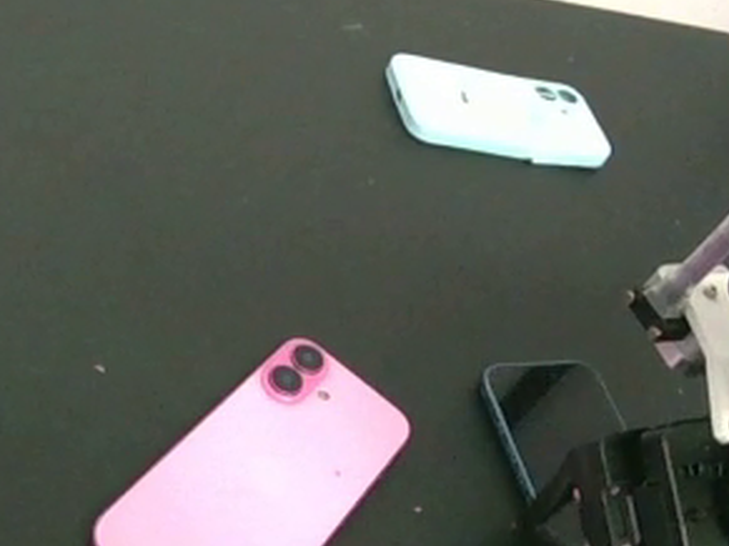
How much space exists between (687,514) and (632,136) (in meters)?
0.414

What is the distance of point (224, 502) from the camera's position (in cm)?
37.5

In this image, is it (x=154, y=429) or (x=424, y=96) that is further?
(x=424, y=96)

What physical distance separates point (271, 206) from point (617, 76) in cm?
37.2

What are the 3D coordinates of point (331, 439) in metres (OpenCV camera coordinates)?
(-0.014, 0.071, 0.416)

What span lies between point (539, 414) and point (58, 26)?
1.088 feet

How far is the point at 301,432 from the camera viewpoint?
1.348ft

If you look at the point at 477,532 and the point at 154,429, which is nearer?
the point at 154,429

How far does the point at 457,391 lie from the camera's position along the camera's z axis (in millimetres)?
474

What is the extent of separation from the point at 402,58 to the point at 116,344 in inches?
12.15

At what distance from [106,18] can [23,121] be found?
0.361 ft

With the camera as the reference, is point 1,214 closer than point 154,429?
No

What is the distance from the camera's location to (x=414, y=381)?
18.45 inches

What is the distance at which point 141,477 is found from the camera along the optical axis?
0.377m

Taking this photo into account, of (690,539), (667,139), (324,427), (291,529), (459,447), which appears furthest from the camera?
(667,139)

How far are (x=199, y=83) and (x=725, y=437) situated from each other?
340 mm

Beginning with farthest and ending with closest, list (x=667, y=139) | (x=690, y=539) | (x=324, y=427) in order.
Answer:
(x=667, y=139) → (x=324, y=427) → (x=690, y=539)

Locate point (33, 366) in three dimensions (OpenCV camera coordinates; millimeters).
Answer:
(-133, 38, 391)

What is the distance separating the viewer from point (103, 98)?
516 millimetres

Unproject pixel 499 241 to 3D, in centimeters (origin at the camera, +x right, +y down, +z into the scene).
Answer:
(7.7, -1.8, 56.8)

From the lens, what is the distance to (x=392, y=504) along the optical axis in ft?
1.362

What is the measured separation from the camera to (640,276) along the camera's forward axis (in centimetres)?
59.9

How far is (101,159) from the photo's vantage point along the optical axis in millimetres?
484
